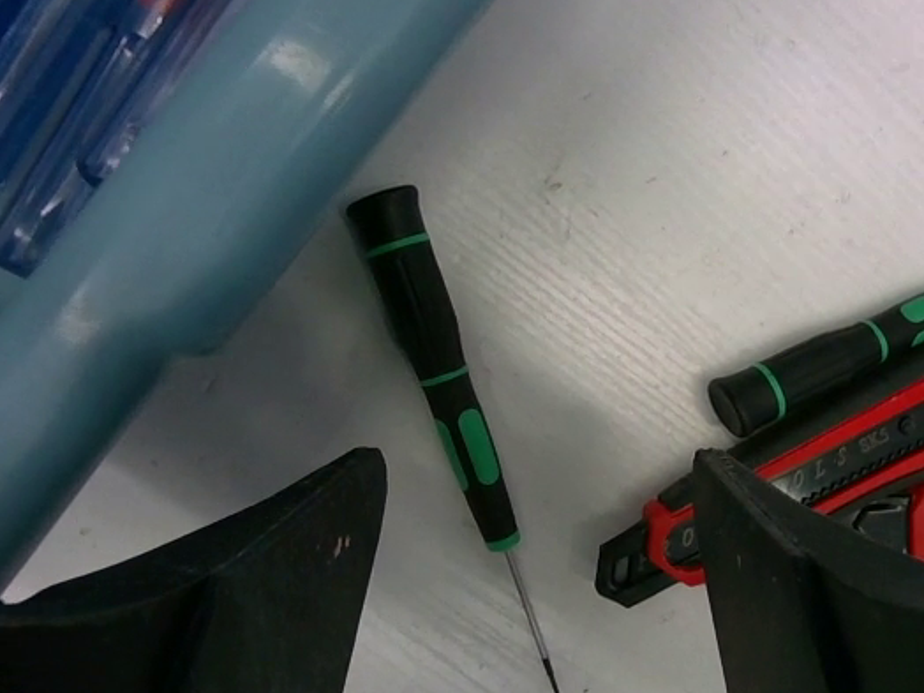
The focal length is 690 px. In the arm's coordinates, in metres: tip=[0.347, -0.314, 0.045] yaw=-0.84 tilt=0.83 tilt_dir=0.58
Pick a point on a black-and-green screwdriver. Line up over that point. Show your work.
Black-and-green screwdriver: at (443, 397)
Where the gripper would land: (517, 439)
Gap right in the picture ≈ -0.019 m
Gap up in the picture ≈ 0.013 m
Picture right, in the arm's axes = (cos(yaw), sin(yaw)) = (cos(-0.84), sin(-0.84)) = (0.667, -0.745)
Picture up, in the arm's axes = (-sin(yaw), cos(yaw)) = (0.745, 0.667)
Move = gap right * picture right + gap up * picture up = -0.019 * (0.667, -0.745) + 0.013 * (0.745, 0.667) = (-0.003, 0.023) m
New position = tip + move = (0.347, -0.314) + (-0.003, 0.023) = (0.344, -0.291) m
Distance to move = sqrt((-0.003)^2 + 0.023^2) = 0.023 m
Lined up before the move (within 0.02 m)? 0.023 >= 0.02, so no
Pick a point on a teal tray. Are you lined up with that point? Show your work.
Teal tray: at (205, 221)
Where the gripper would land: (517, 439)
Gap right in the picture ≈ -0.048 m
Gap up in the picture ≈ 0.043 m
Picture right, in the arm's axes = (cos(yaw), sin(yaw)) = (cos(-0.84), sin(-0.84)) = (0.667, -0.745)
Picture up, in the arm's axes = (-sin(yaw), cos(yaw)) = (0.745, 0.667)
Move = gap right * picture right + gap up * picture up = -0.048 * (0.667, -0.745) + 0.043 * (0.745, 0.667) = (0.000, 0.064) m
New position = tip + move = (0.347, -0.314) + (0.000, 0.064) = (0.347, -0.250) m
Distance to move = sqrt(0.000^2 + 0.064^2) = 0.064 m
Lined up (within 0.02 m)? 0.064 >= 0.02, so no
